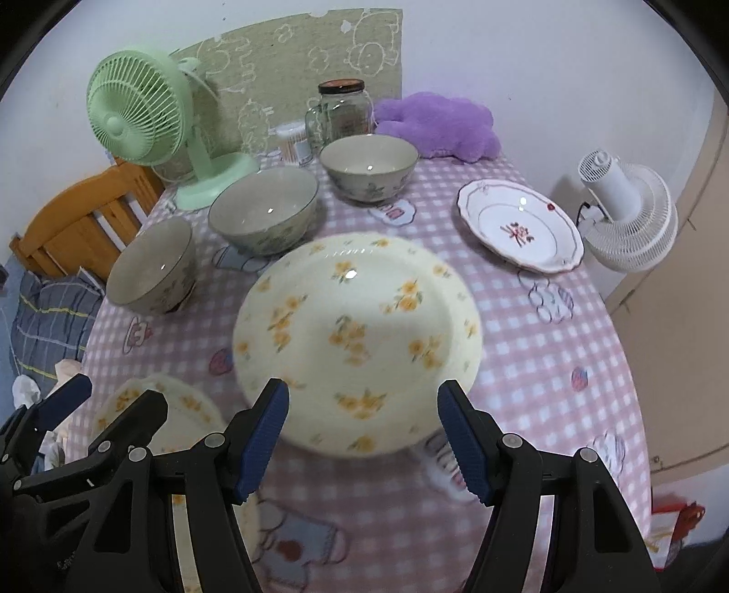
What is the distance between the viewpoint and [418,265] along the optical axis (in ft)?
0.831

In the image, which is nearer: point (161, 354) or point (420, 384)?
point (420, 384)

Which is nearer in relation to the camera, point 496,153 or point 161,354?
point 161,354

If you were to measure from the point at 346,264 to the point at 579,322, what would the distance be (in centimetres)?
26.6

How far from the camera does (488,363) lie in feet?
0.757

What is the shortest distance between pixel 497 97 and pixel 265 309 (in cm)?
57.3

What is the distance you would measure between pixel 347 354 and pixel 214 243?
248mm

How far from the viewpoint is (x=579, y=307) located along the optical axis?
0.255 m

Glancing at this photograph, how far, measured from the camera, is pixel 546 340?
0.237 meters

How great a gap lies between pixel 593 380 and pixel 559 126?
574 millimetres

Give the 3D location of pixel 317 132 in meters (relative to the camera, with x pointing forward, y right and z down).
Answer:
(0.379, -0.071, -0.287)

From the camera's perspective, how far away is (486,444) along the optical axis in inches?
2.82

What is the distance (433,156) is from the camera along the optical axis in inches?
16.53

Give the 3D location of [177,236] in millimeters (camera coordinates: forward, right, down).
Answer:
(265, -213, -89)

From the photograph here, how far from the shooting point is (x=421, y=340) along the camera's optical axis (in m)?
0.235

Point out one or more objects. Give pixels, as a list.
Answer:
- white fan (629, 210)

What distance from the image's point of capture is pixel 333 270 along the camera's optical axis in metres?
0.270
